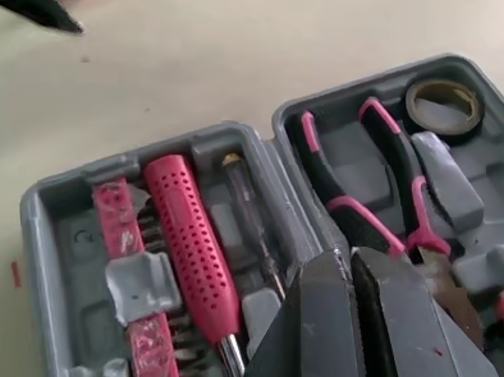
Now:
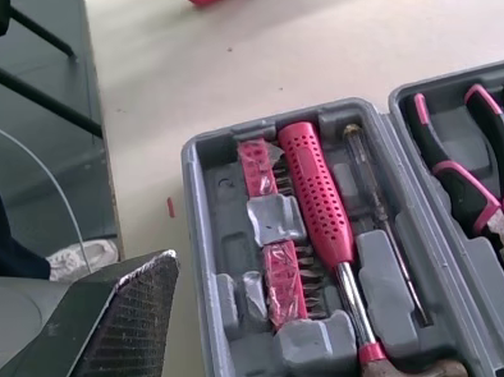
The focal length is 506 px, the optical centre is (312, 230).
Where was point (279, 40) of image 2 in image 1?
[143, 46]
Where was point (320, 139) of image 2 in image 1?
[195, 175]
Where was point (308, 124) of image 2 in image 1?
[179, 157]
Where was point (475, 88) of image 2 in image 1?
[369, 102]
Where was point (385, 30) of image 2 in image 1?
[267, 29]
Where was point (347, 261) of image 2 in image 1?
[232, 333]
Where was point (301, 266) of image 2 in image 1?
[176, 345]
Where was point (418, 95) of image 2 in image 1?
[306, 114]
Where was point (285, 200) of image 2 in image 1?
[154, 259]
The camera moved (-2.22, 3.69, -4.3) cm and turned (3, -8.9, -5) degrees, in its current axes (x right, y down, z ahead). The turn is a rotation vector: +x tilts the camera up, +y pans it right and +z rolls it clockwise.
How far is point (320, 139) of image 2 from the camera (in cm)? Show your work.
Match in image 1: (195, 175)
Lens distortion: small
Without the rotation = (195, 175) rotated by (-3, 8.9, 5) degrees = (280, 196)
Shift in y = 196 - 139 = 57 px
Pixels from centre = 196 - 230 = -34 px
Depth = (focal length * move down - pixels from centre * move ahead) / shift = (506 * 3.69 - (-34) * (-4.3)) / 57 = (1867.14 - 146.2) / 57 = 1720.94 / 57 = 30.2 cm
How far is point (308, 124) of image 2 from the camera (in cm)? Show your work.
Match in image 1: (179, 157)
Lens distortion: small
Without the rotation = (179, 157) rotated by (-3, 8.9, 5) degrees = (266, 178)
Shift in y = 178 - 124 = 54 px
Pixels from centre = 178 - 230 = -52 px
Depth = (focal length * move down - pixels from centre * move ahead) / shift = (506 * 3.69 - (-52) * (-4.3)) / 54 = (1867.14 - 223.6) / 54 = 1643.54 / 54 = 30.4 cm
